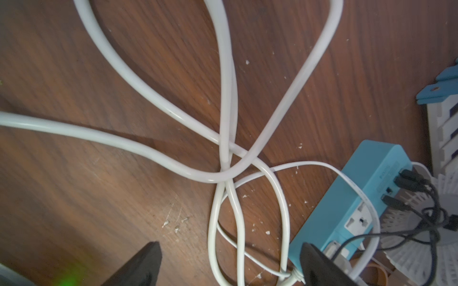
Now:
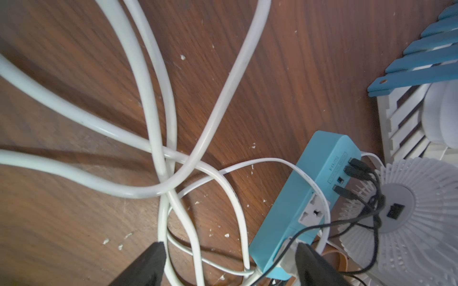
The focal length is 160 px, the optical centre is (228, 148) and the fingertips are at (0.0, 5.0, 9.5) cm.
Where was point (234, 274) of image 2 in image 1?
[272, 273]
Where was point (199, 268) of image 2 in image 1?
[241, 262]
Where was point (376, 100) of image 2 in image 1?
[426, 108]
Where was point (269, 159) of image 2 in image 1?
[314, 163]
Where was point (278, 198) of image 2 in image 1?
[322, 201]
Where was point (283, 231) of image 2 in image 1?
[328, 234]
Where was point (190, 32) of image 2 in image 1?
[256, 41]
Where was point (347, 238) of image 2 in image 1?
[398, 253]
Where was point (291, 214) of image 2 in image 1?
[337, 218]
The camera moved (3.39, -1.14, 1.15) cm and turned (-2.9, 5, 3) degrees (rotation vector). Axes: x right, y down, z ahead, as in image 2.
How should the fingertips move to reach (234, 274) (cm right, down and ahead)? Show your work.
In image 1: (272, 273)
Lens distortion: small
With the camera's turn undone = (272, 273) rotated by (2.9, -5, -3) degrees = (262, 256)
Disparity in x = 262 - 234 = 28 px
Pixels from centre = 262 - 228 = 34 px
Depth = (focal length * move right - pixels from centre * move ahead) / disparity = (160 * 3.39 - 34 * 1.15) / 28 = (542.4 - 39.1) / 28 = 503.3 / 28 = 18.0 cm
Right of the camera ≈ 0.7 cm
Down from the camera ≈ 13.2 cm
From the fingertips = (right, down, depth) - fingertips = (0.7, 13.2, 18.0) - (0.0, 5.0, 9.5) = (0.7, 8.2, 8.5) cm
Would closing now pinch that exact spot? no
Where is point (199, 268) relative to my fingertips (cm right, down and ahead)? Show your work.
In image 1: (241, 262)
Lens distortion: small
With the camera's turn undone = (241, 262) rotated by (2.9, -5, -3) degrees = (232, 249)
Disparity in x = 232 - 199 = 33 px
Pixels from centre = 232 - 228 = 4 px
Depth = (focal length * move right - pixels from centre * move ahead) / disparity = (160 * 3.39 - 4 * 1.15) / 33 = (542.4 - 4.6) / 33 = 537.8 / 33 = 16.3 cm
Right of the camera ≈ -3.0 cm
Down from the camera ≈ 11.5 cm
From the fingertips = (right, down, depth) - fingertips = (-3.0, 11.5, 16.3) - (0.0, 5.0, 9.5) = (-3.0, 6.5, 6.8) cm
Would closing now pinch that exact spot? no
